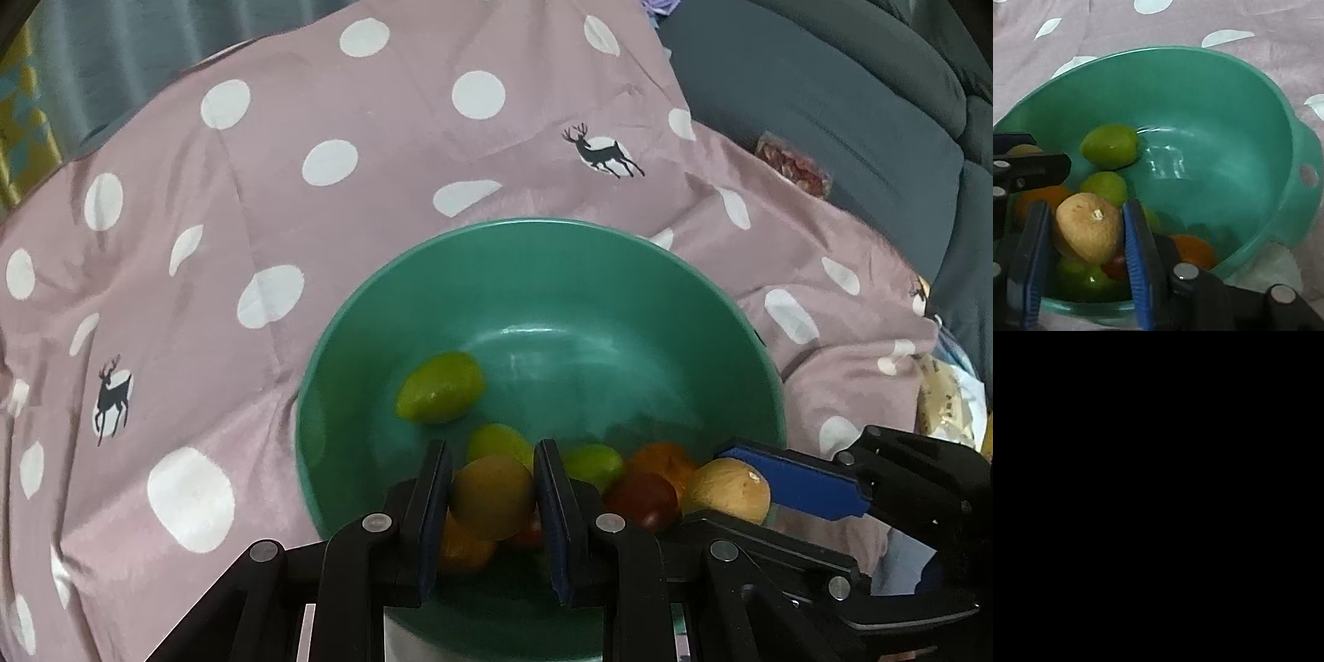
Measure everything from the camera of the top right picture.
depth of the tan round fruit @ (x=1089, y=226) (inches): 4.2
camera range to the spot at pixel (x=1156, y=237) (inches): 3.9
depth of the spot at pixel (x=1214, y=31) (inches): 15.7
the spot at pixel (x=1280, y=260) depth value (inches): 7.4
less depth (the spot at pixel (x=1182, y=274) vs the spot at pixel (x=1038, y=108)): spot at pixel (x=1182, y=274)
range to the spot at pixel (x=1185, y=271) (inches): 3.3
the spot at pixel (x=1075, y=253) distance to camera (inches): 4.2
